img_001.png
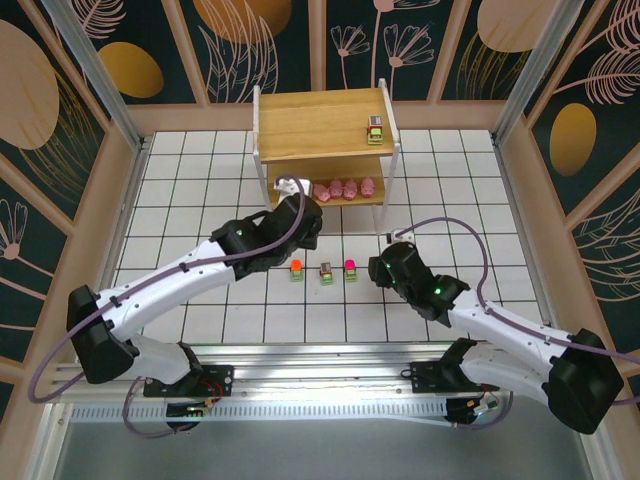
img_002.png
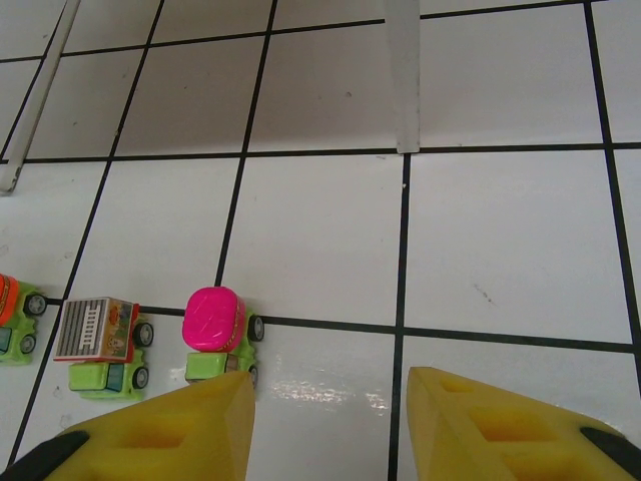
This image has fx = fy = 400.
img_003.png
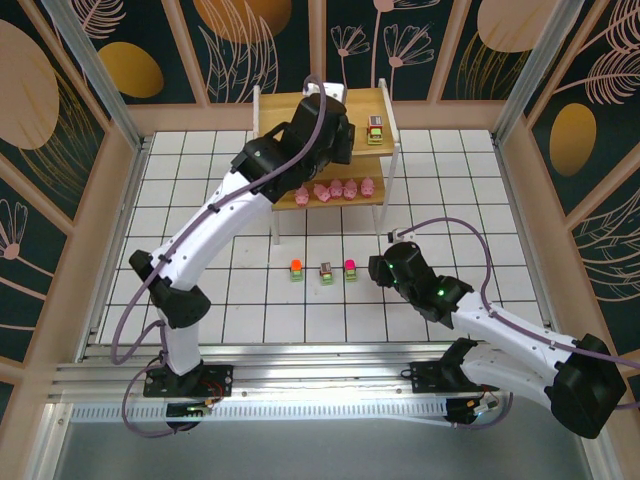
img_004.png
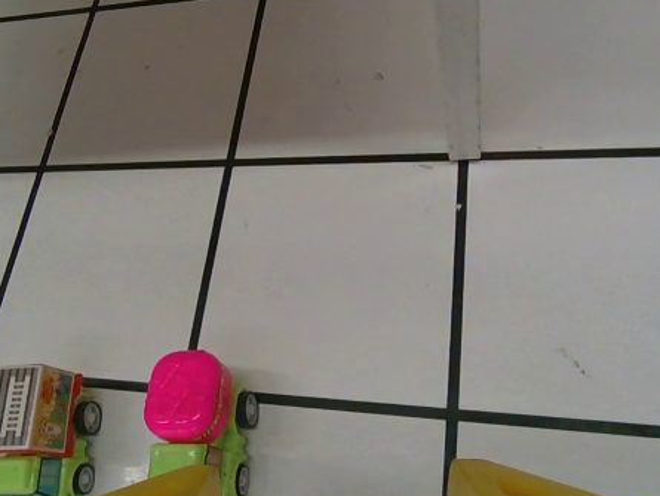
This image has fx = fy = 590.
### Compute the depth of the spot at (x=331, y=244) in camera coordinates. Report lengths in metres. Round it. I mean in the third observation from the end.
0.21 m

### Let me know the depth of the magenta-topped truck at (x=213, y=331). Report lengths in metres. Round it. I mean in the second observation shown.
0.17 m

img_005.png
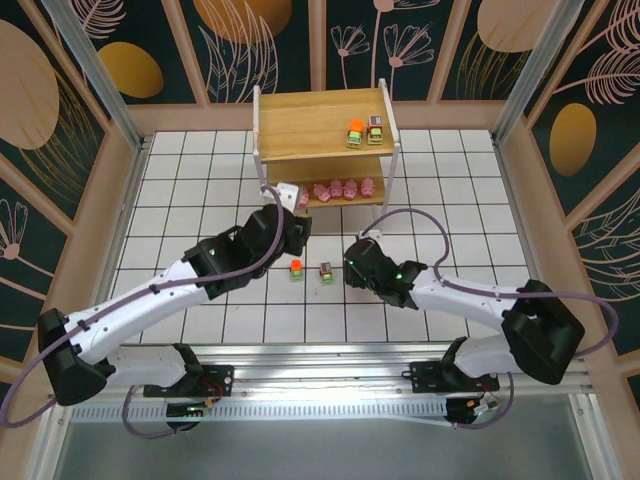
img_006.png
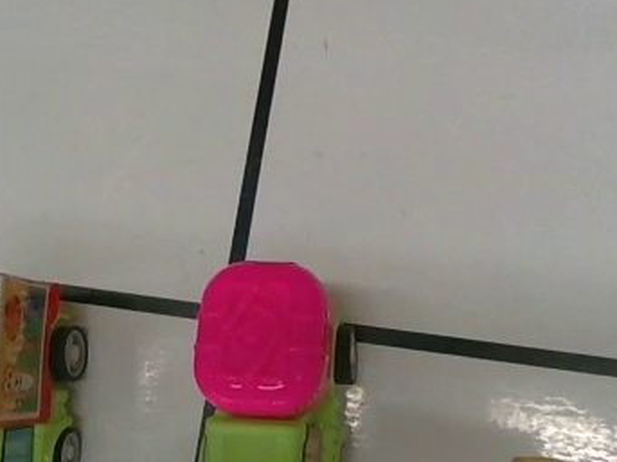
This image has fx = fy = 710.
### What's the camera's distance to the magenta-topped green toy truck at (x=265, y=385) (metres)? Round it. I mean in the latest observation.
0.13 m

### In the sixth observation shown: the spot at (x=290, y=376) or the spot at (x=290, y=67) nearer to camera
the spot at (x=290, y=376)

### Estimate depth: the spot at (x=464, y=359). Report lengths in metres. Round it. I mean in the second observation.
0.18 m

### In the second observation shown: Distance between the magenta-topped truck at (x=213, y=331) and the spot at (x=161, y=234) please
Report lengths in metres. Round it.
0.09 m

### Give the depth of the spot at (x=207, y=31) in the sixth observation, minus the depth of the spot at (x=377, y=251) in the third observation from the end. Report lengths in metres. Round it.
-0.04 m

